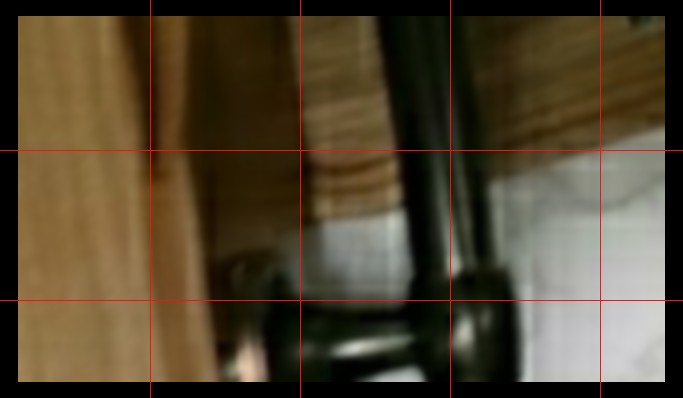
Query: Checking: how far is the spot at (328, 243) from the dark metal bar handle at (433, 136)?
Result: 9.5 centimetres
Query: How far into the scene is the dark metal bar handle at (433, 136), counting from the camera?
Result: 26.4 centimetres
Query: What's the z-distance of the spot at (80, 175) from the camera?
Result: 34.1 centimetres
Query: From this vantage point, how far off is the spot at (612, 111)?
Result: 32.3 centimetres
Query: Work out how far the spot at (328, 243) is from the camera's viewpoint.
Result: 35.1 centimetres
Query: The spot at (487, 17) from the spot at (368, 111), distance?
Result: 4.5 centimetres
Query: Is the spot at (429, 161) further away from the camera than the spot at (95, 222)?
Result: no
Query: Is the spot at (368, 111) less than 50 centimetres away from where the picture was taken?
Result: yes
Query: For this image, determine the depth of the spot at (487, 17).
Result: 33.0 centimetres
